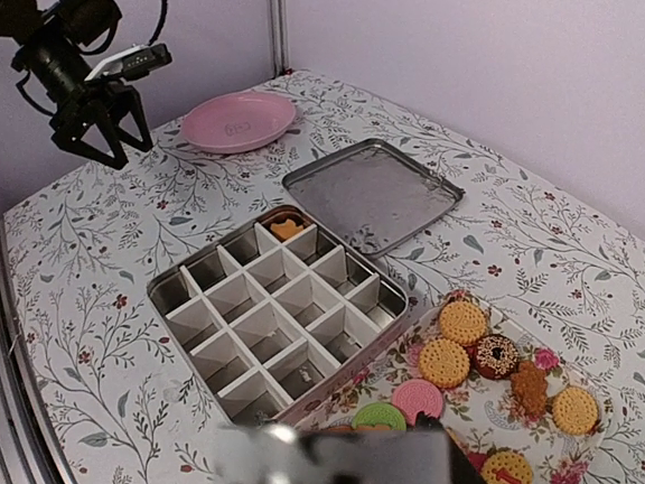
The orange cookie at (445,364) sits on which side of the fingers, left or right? Right.
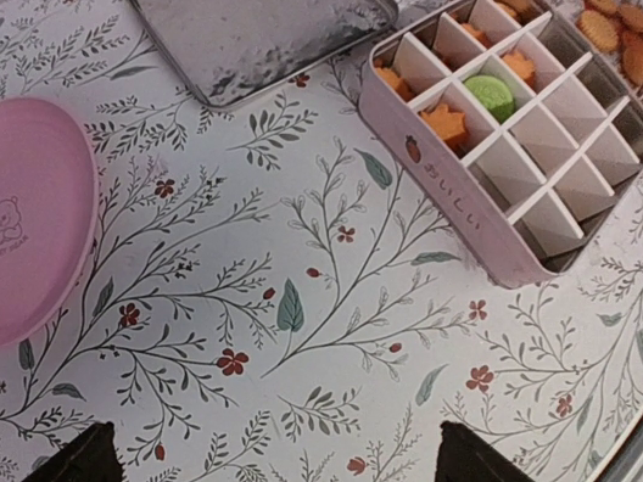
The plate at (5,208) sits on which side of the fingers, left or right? Left.
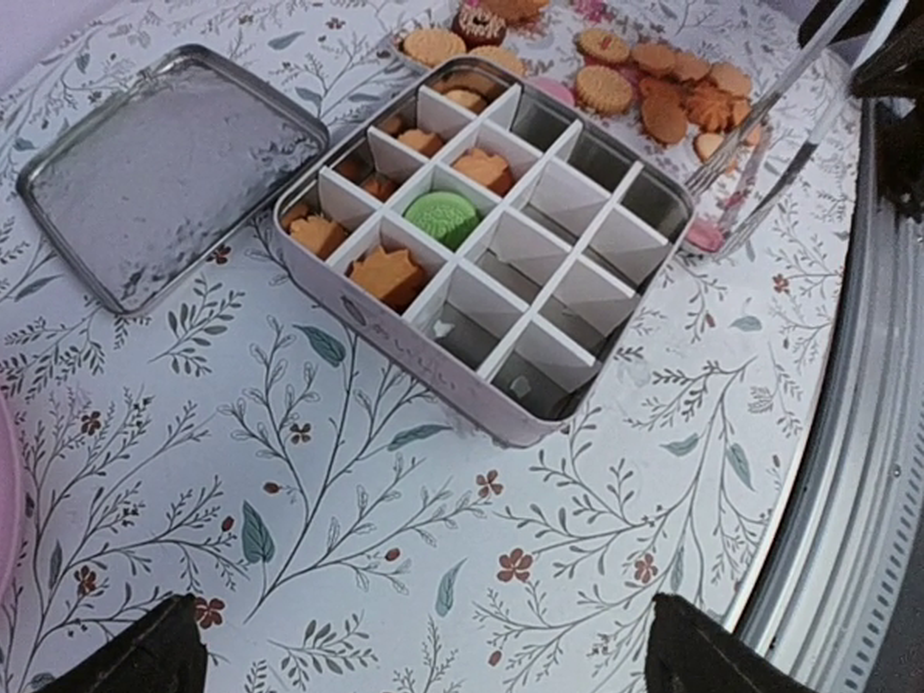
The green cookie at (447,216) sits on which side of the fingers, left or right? Right.
